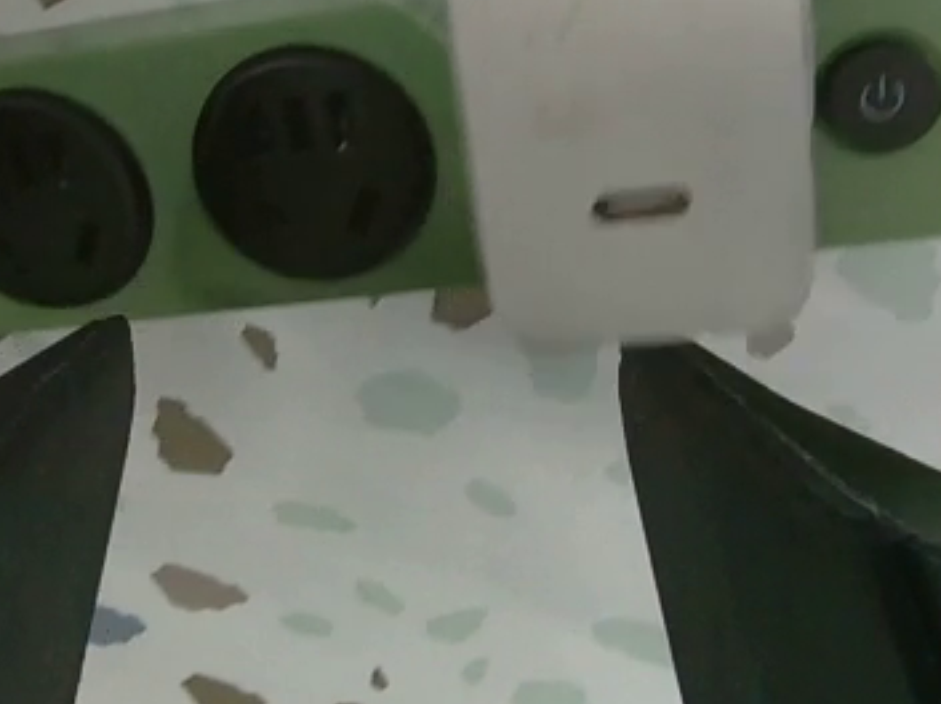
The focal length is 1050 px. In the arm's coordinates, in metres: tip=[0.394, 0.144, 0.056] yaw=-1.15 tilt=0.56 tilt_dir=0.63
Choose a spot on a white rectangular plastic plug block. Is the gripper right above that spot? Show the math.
White rectangular plastic plug block: at (630, 44)
Spot straight below the gripper: (386, 307)
Error right in the picture ≈ 0.027 m
Error up in the picture ≈ 0.051 m
Picture right, in the arm's axes = (cos(yaw), sin(yaw)) = (cos(-1.15), sin(-1.15)) = (0.408, -0.913)
Picture up, in the arm's axes = (-sin(yaw), cos(yaw)) = (0.913, 0.408)
Move = error right × picture right + error up × picture up = 0.027 × (0.408, -0.913) + 0.051 × (0.913, 0.408) = (0.058, -0.004) m
Target = tip + move = (0.394, 0.144) + (0.058, -0.004) = (0.452, 0.140) m
Distance to move = √(0.058² + (-0.004)²) = 0.058 m
Lined up (within 0.02 m)? 0.058 ≥ 0.02, so no
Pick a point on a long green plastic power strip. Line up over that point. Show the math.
Long green plastic power strip: at (171, 204)
Spot straight below the gripper: (386, 307)
Error right in the picture ≈ -0.034 m
Error up in the picture ≈ 0.015 m
Picture right, in the arm's axes = (cos(yaw), sin(yaw)) = (cos(-1.15), sin(-1.15)) = (0.408, -0.913)
Picture up, in the arm's axes = (-sin(yaw), cos(yaw)) = (0.913, 0.408)
Move = error right × picture right + error up × picture up = -0.034 × (0.408, -0.913) + 0.015 × (0.913, 0.408) = (0.000, 0.037) m
Target = tip + move = (0.394, 0.144) + (0.000, 0.037) = (0.394, 0.181) m
Distance to move = √(0.000² + 0.037²) = 0.037 m
Already lined up (within 0.02 m)? 0.037 ≥ 0.02, so no
